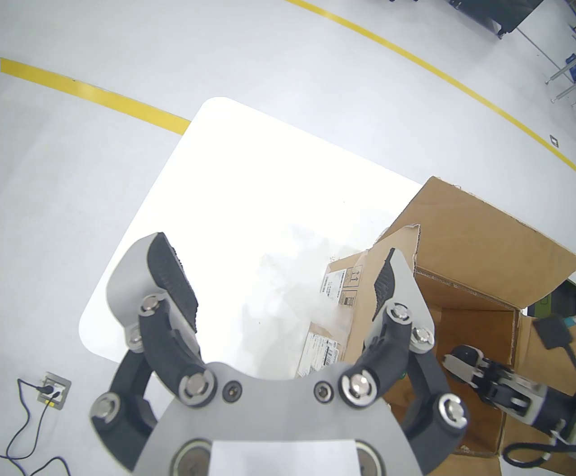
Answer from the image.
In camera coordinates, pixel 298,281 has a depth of 44 cm.
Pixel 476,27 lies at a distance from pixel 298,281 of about 381 cm.
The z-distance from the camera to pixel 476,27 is 214 cm.
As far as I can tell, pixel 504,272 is 29 cm from the camera.
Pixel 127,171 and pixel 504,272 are 134 cm apart.
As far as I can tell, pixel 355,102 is 142 cm from the camera.
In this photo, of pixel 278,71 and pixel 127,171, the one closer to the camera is pixel 127,171.
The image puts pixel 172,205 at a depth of 43 cm.
